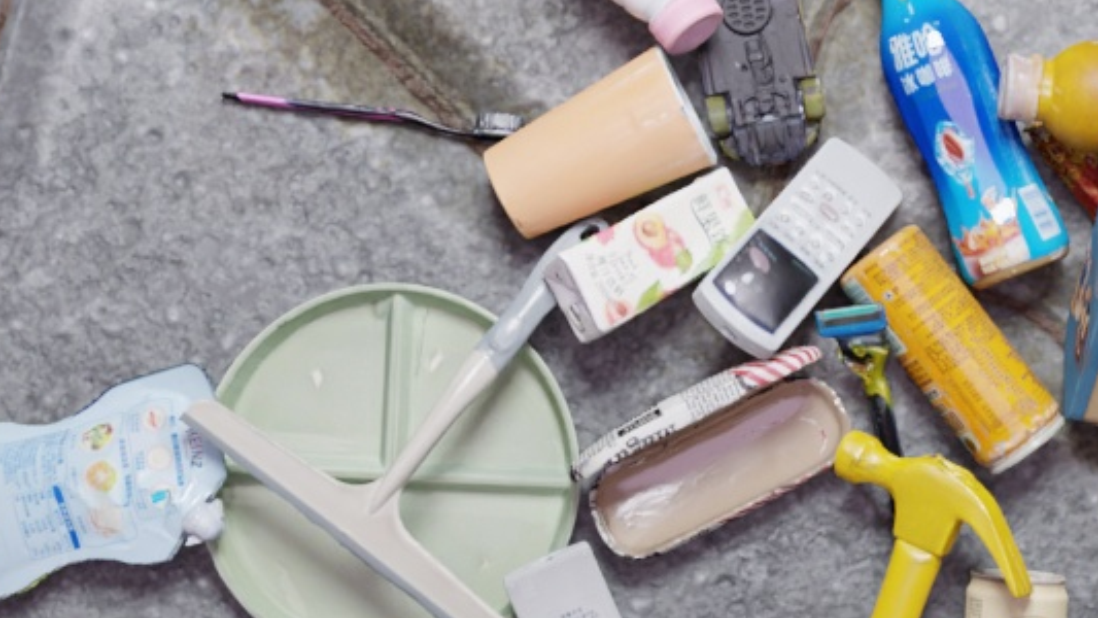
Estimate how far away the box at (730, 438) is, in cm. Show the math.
Opposite edges: (591, 512), (836, 392)
Actual size parallel to the image plane: about 15.8 cm
Size in the image = sqrt((836 - 591)^2 + (512 - 392)^2) = 273 px
Focal length: about 1890 px
Distance from the camera = focal length * actual size / size in the image = 1890 * 15.8 / 273 = 109.4 cm
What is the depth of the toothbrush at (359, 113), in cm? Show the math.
Opposite edges: (223, 100), (524, 125)
Actual size parallel to the image plane: about 18.4 cm
Size in the image = sqrt((524 - 223)^2 + (125 - 100)^2) = 302 px
Distance from the camera = focal length * actual size / size in the image = 1890 * 18.4 / 302 = 115.2 cm
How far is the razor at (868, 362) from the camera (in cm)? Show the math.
Opposite edges: (854, 303), (890, 453)
Actual size parallel to the image plane: about 9.0 cm
Size in the image = sqrt((890 - 854)^2 + (453 - 303)^2) = 154 px
Distance from the camera = focal length * actual size / size in the image = 1890 * 9.0 / 154 = 110.5 cm
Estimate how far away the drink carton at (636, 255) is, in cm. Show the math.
Opposite edges: (558, 308), (749, 205)
Actual size parallel to the image plane: about 12.6 cm
Size in the image = sqrt((749 - 558)^2 + (308 - 205)^2) = 217 px
Distance from the camera = focal length * actual size / size in the image = 1890 * 12.6 / 217 = 109.7 cm
